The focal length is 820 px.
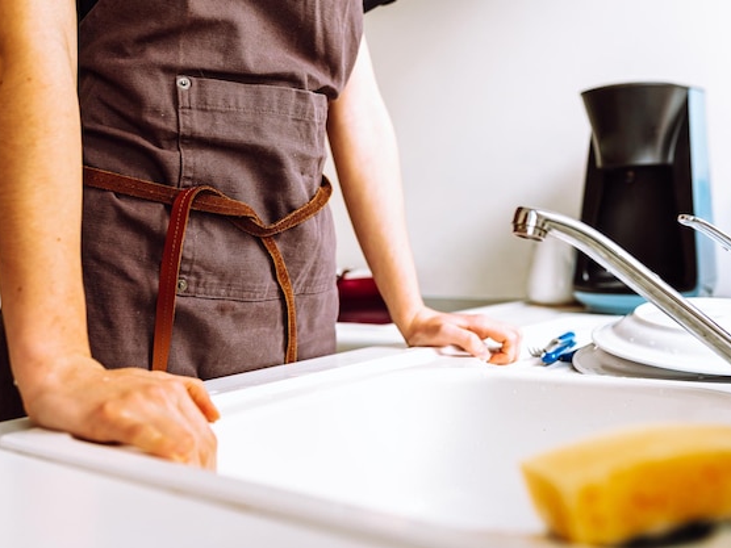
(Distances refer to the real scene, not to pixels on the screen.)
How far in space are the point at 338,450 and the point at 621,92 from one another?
2.65ft

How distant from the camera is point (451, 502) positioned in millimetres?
656

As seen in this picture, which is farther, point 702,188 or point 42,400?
point 702,188

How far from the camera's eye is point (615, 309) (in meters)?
1.26

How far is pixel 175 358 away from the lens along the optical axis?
779 millimetres

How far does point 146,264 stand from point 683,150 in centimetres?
86

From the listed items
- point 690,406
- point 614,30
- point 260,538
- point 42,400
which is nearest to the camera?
point 260,538

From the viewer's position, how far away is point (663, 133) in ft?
4.06

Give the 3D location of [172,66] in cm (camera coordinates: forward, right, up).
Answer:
(77, -18, 20)

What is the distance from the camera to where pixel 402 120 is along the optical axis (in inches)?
67.3

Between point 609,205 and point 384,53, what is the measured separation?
659 mm

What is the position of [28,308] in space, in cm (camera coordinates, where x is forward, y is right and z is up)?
(55, -22, -2)

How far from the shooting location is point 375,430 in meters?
0.70

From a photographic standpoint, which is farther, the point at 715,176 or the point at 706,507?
the point at 715,176

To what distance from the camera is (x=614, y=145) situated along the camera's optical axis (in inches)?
49.4

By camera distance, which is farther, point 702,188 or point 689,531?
point 702,188

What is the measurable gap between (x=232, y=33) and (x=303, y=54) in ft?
0.30

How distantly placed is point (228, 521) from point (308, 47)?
618 millimetres

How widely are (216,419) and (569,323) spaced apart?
2.43ft

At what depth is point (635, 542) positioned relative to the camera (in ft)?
0.85

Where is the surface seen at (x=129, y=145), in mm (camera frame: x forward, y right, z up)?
(770, -221, 121)

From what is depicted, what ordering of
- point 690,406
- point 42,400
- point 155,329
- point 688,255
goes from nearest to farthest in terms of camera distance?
point 42,400 → point 690,406 → point 155,329 → point 688,255

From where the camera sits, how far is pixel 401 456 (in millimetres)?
707
